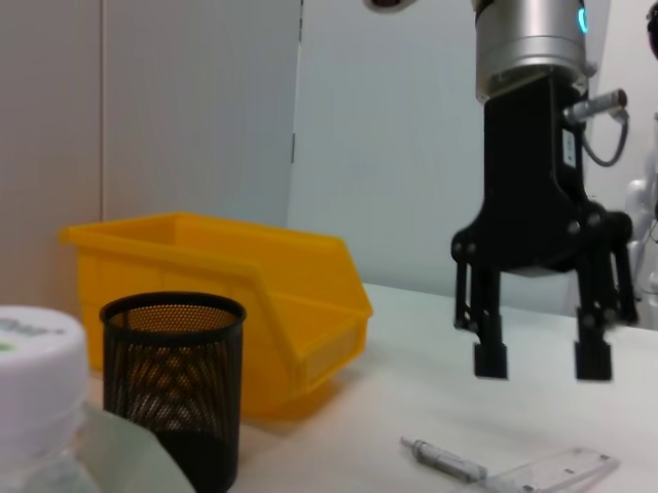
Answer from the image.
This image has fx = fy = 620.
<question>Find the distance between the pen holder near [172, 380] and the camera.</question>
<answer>33.8 cm</answer>
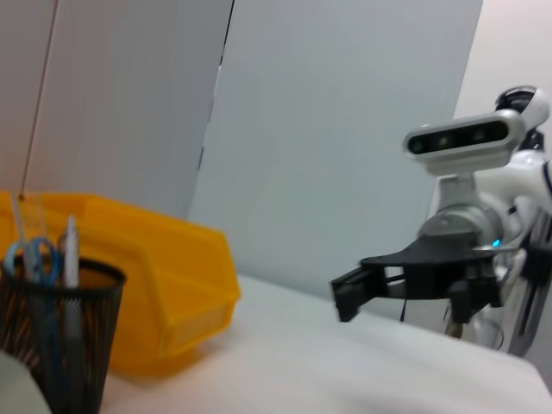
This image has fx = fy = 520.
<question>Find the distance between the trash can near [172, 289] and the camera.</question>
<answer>56.5 cm</answer>
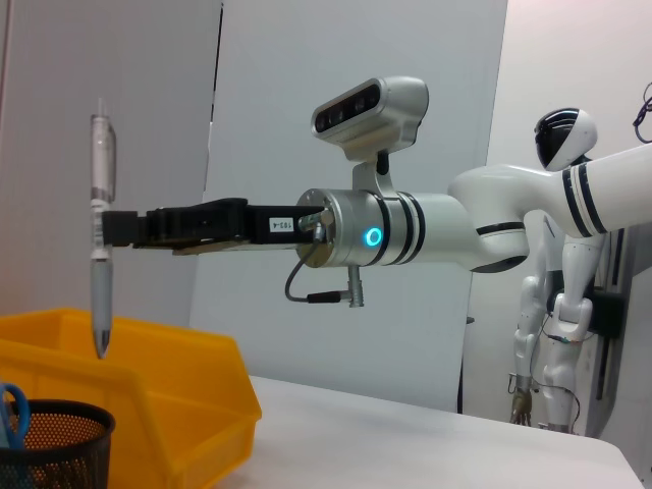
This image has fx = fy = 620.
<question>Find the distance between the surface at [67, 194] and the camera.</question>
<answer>63.4 cm</answer>
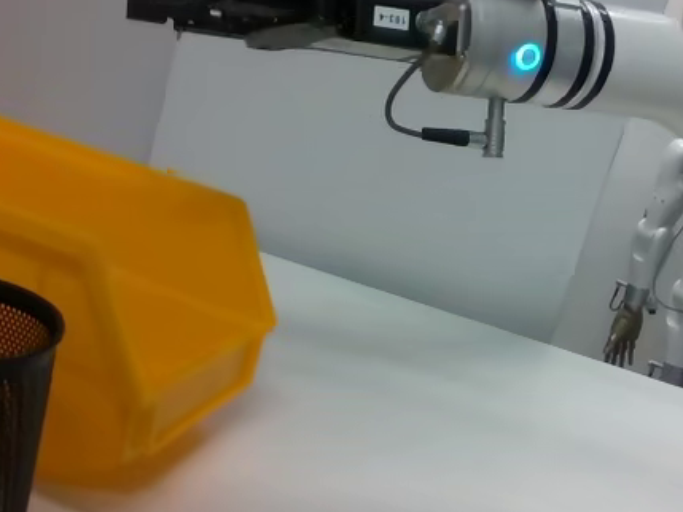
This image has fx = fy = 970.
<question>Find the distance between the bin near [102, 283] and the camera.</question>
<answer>40.0 cm</answer>
